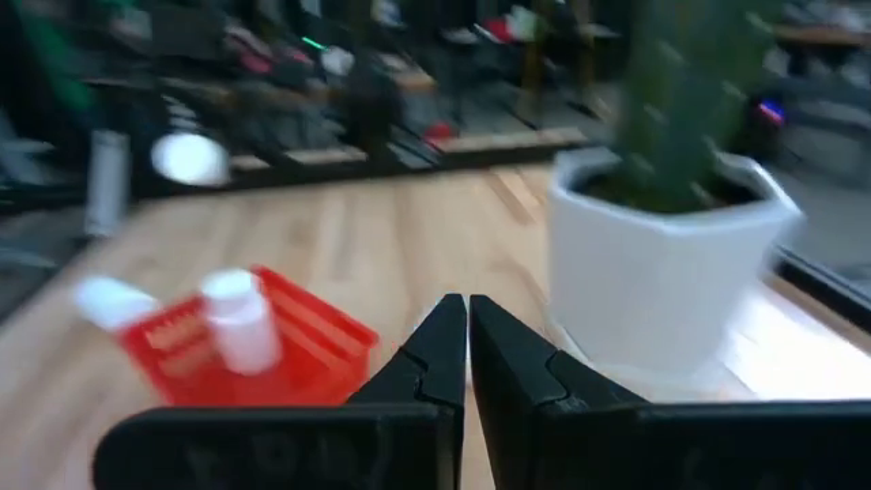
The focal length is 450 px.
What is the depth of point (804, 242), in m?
2.11
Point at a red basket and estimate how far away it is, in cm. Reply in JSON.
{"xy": [185, 355], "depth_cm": 32.8}
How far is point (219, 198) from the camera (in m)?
0.67
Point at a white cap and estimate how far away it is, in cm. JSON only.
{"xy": [113, 304], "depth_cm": 36.2}
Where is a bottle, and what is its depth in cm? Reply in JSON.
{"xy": [237, 312], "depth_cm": 30.8}
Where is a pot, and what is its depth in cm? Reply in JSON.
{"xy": [655, 272], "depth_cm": 23.9}
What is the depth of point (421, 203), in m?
0.61
